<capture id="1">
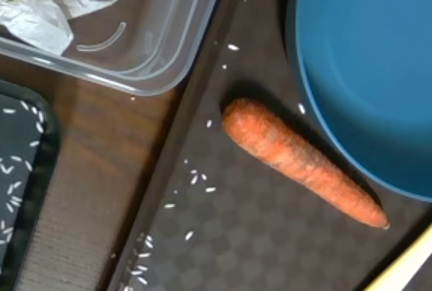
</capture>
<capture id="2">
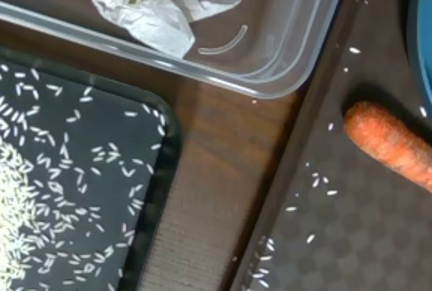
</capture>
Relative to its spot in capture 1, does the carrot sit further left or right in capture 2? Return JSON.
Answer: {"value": "right"}
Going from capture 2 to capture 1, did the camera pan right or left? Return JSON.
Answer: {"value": "right"}
